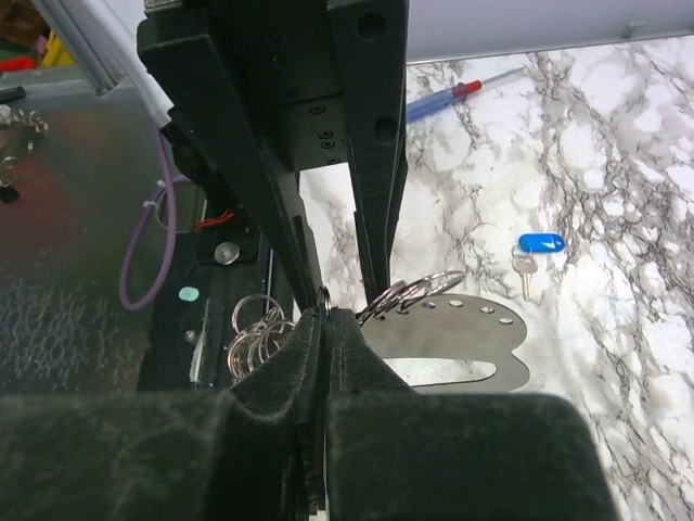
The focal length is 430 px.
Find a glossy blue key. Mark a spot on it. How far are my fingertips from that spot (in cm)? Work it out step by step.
Where the fingertips would meet: pixel (333, 319), depth ~ 14.9 cm
Glossy blue key: pixel (534, 243), depth ~ 45.1 cm
Ahead = object depth - fingertip depth = 45.1 - 14.9 = 30.2 cm
Right of the fingertips ~ 20.2 cm
Down from the fingertips ~ -4.1 cm
Total distance = sqrt(ahead**2 + right**2 + down**2) = sqrt(30.2**2 + 20.2**2 + (-4.1)**2) = 36.6 cm
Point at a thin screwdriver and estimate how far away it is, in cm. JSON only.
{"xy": [439, 100], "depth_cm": 57.1}
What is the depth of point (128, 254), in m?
0.50
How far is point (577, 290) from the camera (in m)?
0.42
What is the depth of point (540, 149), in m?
0.52
